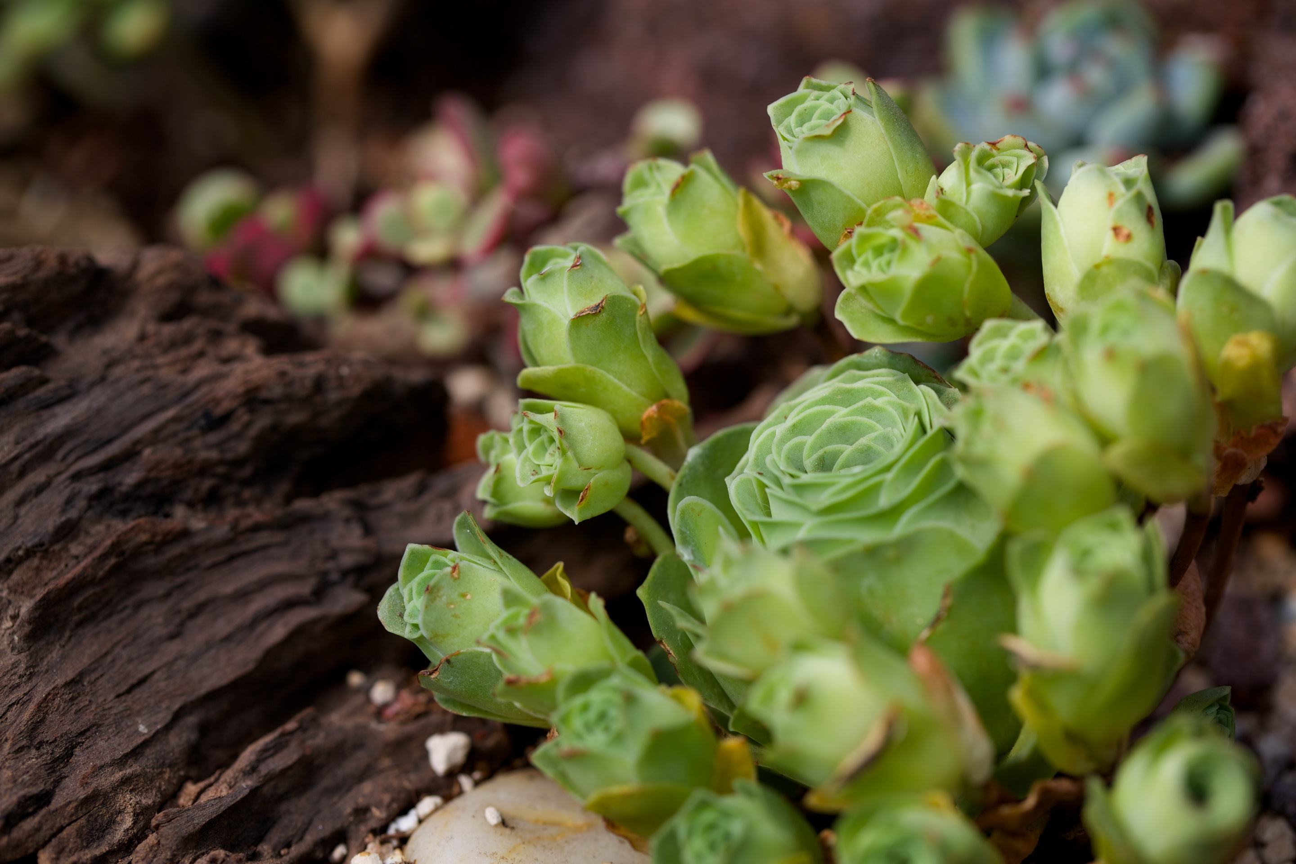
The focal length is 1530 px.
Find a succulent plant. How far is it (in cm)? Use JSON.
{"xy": [718, 246], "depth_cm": 26.0}
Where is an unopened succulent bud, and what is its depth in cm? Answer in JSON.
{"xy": [1091, 635], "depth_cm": 18.7}
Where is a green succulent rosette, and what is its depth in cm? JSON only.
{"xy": [867, 486], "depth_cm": 20.7}
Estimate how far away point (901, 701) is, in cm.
18.6
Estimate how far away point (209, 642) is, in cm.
26.4
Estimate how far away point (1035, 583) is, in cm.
19.4
